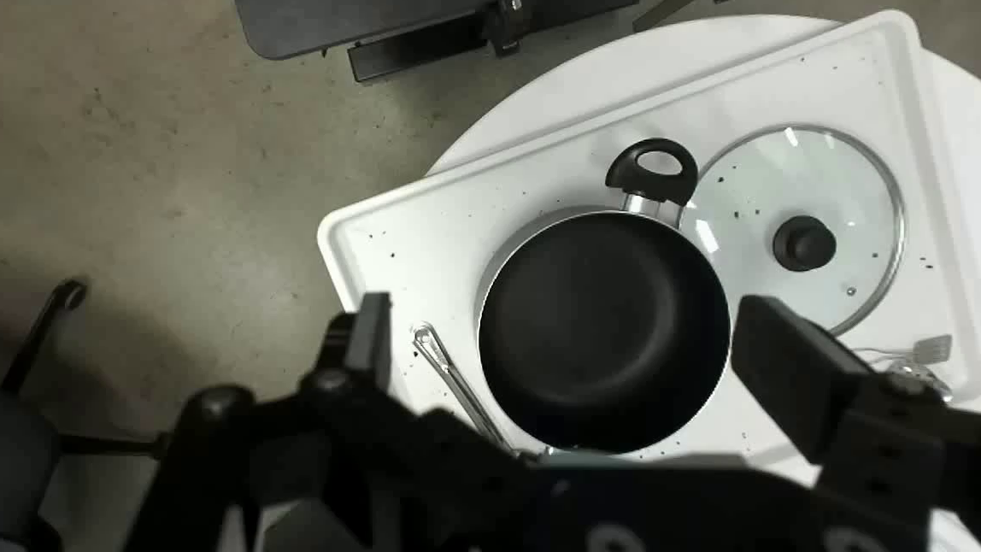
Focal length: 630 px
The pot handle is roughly 56 mm across.
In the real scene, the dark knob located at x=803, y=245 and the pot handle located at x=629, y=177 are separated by 240 mm, point to point.
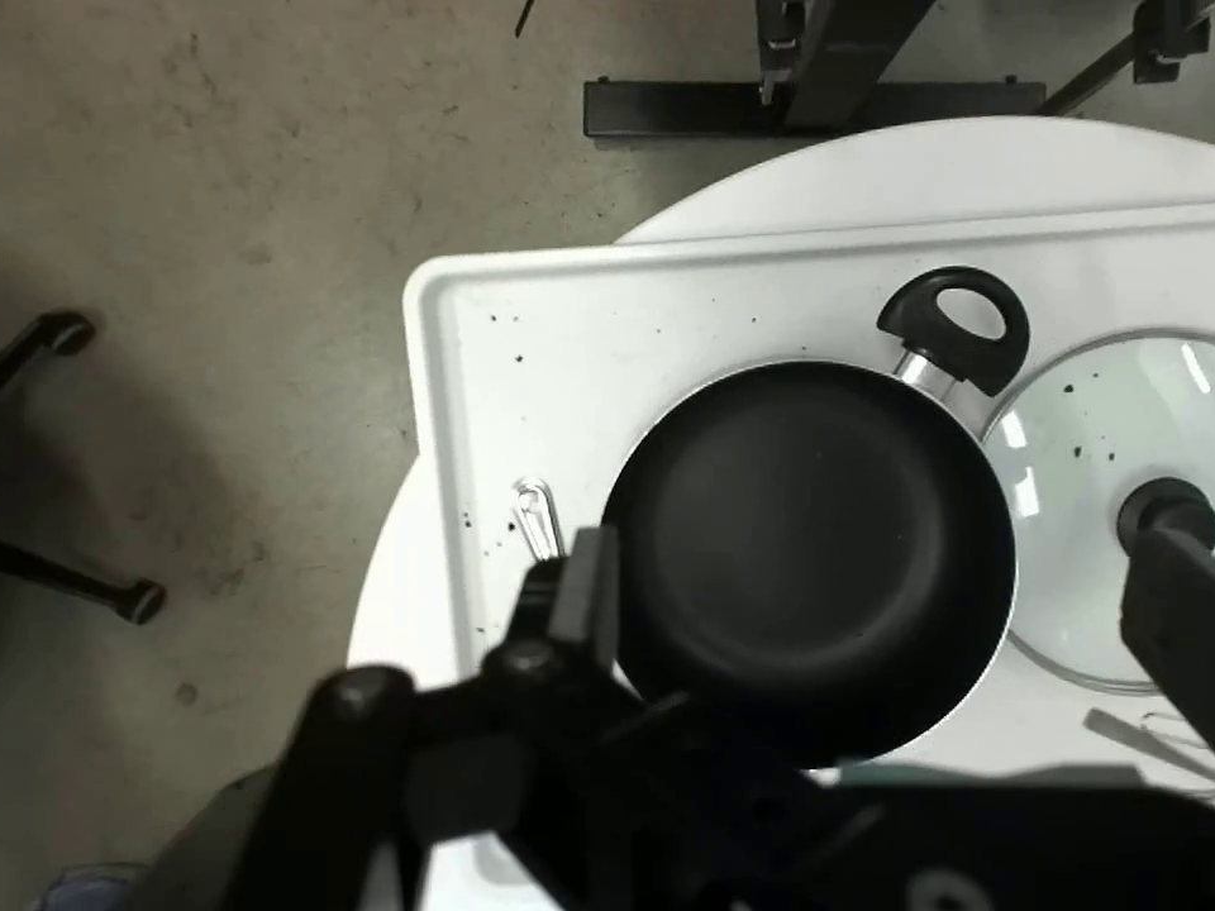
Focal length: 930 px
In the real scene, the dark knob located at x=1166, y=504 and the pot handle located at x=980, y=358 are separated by 194 mm, point to point.
